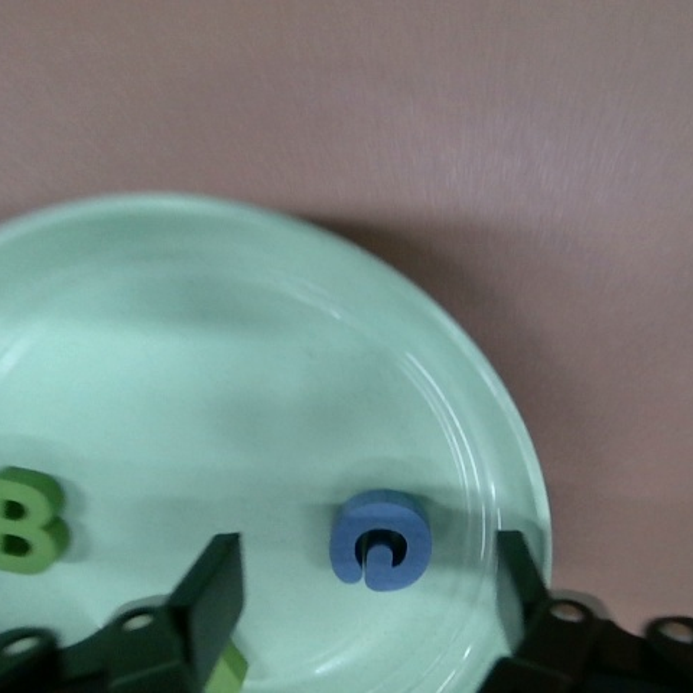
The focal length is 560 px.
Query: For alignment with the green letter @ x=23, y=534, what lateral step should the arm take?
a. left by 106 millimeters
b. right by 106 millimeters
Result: a
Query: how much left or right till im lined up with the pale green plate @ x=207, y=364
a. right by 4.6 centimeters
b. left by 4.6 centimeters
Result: b
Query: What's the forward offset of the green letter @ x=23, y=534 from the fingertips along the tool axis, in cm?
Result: 0.7 centimeters.
